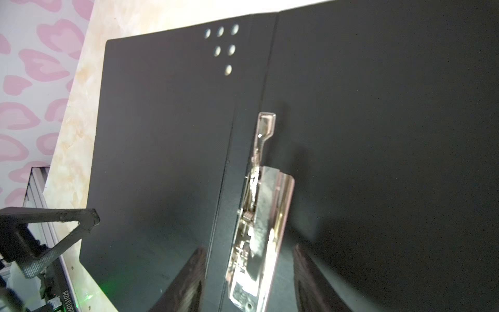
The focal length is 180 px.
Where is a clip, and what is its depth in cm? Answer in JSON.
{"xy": [267, 202], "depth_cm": 11.6}
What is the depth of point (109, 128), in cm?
23.0
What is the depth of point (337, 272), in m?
0.101
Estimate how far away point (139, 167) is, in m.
0.196
